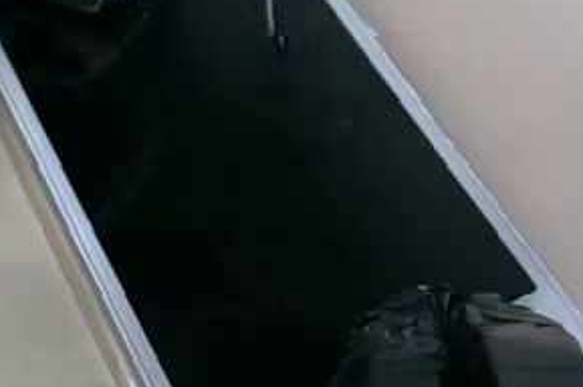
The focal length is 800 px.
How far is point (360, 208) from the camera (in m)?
0.12
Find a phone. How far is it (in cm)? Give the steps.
Pixel: (232, 51)
Endpoints: (74, 289), (409, 86)
Size in the image = sqrt((409 - 74)^2 + (289 - 86)^2) = 392 px
Physical size: about 6.1 cm
Depth = focal length * physical size / size in the image = 800 * 6.1 / 392 = 12.4 cm
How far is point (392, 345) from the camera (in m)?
0.08
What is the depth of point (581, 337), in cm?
11.5
